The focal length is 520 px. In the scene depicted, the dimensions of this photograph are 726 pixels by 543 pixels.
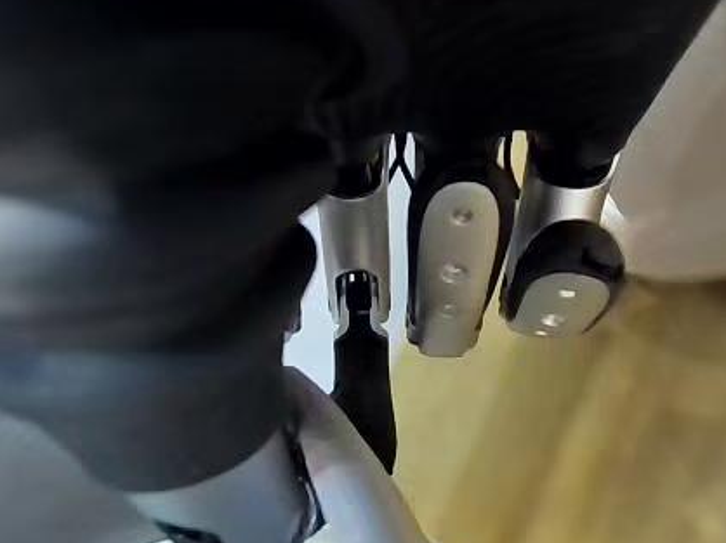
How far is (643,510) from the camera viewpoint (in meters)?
0.16

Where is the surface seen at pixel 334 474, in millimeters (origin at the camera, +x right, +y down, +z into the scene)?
(-4, 29, 71)

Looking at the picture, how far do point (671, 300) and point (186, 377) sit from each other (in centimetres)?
17.9

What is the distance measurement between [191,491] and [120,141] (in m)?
0.04

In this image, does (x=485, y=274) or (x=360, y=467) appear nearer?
(x=360, y=467)

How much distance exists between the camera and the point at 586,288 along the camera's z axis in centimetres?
10.3

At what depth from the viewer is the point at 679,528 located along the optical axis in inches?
5.91

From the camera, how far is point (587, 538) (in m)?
0.16

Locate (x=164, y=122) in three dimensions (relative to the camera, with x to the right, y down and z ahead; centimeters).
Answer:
(-1.6, -1.1, 4.4)

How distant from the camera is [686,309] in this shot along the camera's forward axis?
6.87 inches

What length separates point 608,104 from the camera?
77 mm

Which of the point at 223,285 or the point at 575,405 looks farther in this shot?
the point at 575,405

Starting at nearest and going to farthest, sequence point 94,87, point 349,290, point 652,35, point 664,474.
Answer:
point 94,87 < point 652,35 < point 349,290 < point 664,474

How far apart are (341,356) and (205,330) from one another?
0.07 meters

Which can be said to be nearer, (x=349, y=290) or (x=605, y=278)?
(x=605, y=278)

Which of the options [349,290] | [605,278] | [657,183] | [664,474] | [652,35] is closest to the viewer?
[652,35]

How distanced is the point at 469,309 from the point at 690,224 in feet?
0.37

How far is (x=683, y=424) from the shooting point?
0.528ft

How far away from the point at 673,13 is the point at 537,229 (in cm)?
4.8

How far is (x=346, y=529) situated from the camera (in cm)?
6.3

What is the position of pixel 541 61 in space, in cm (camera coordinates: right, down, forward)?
(2.3, -2.6, 6.8)

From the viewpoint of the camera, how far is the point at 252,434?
0.07m

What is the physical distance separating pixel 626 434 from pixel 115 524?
0.16m
